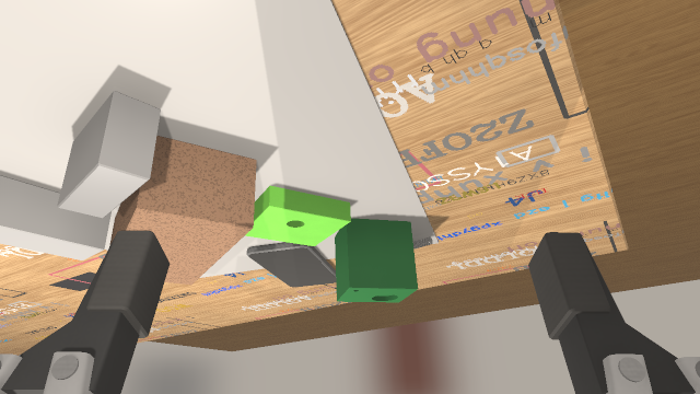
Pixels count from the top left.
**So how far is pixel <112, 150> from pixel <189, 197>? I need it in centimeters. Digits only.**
5.9

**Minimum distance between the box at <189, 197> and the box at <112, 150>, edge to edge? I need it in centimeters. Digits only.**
0.5

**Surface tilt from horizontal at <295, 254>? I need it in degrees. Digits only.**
1

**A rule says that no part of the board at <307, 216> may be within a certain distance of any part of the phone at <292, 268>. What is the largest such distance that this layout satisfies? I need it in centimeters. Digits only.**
3.0

